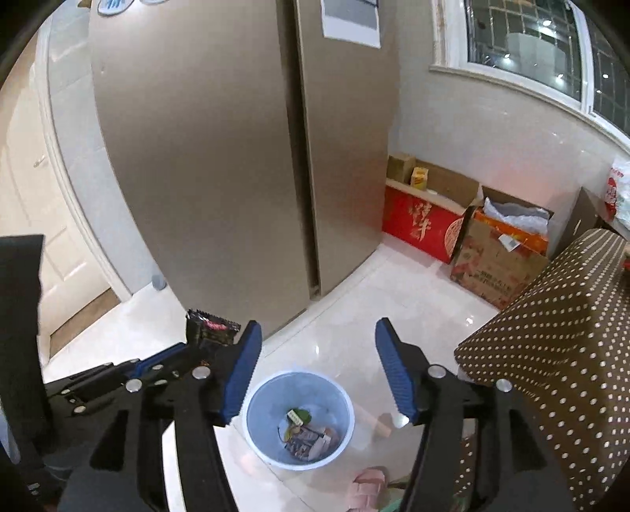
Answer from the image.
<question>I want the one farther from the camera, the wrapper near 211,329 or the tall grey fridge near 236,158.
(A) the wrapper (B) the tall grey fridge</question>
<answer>B</answer>
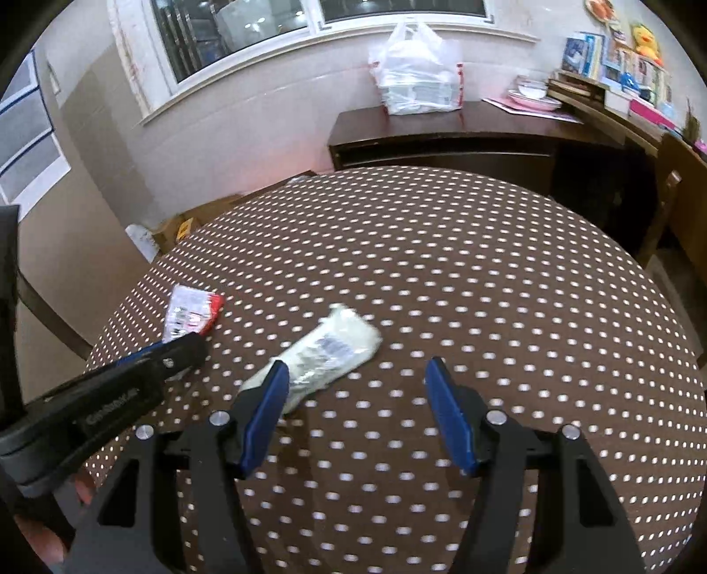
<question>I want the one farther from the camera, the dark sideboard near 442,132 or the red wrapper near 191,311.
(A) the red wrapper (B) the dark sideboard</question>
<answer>B</answer>
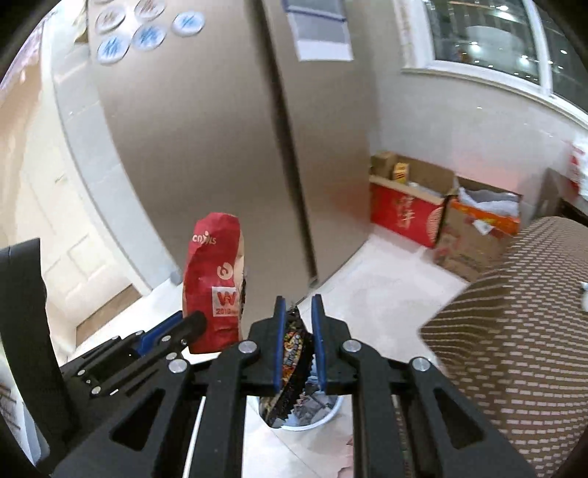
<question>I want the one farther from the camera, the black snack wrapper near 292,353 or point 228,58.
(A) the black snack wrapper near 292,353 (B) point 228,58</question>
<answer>B</answer>
